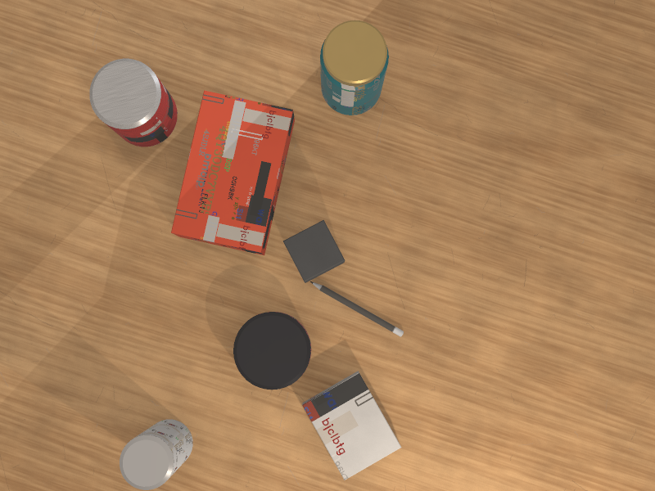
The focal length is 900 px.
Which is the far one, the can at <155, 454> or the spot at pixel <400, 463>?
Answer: spot at pixel <400, 463>
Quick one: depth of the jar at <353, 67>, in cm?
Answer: 89.0
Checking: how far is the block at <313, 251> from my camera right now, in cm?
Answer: 97.0
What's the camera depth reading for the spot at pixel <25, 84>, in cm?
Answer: 103.4
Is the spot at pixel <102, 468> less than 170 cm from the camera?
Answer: Yes
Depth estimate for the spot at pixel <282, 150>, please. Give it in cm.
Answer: 97.0
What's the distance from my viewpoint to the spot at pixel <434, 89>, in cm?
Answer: 103.3
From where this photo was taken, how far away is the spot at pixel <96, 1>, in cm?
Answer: 104.1
